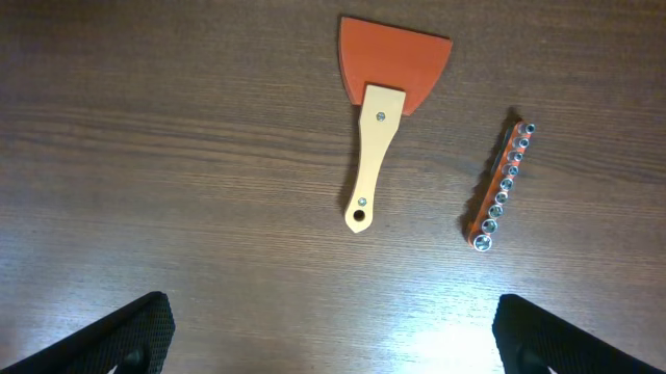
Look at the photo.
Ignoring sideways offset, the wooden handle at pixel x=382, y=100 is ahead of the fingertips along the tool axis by 222 millimeters.
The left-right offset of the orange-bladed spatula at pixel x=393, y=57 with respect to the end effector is 54 millimeters right.
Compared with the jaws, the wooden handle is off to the right.
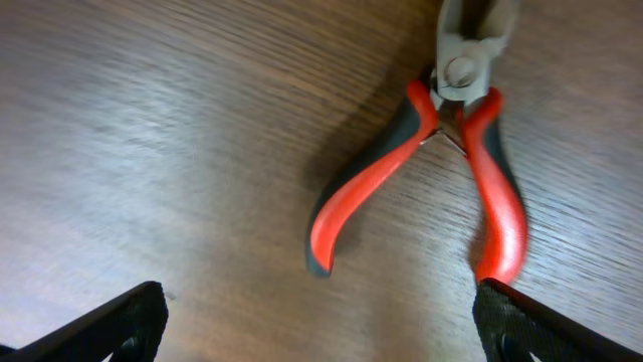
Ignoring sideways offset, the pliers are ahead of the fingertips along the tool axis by 9 millimeters.
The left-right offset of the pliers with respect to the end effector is 33 millimeters right.
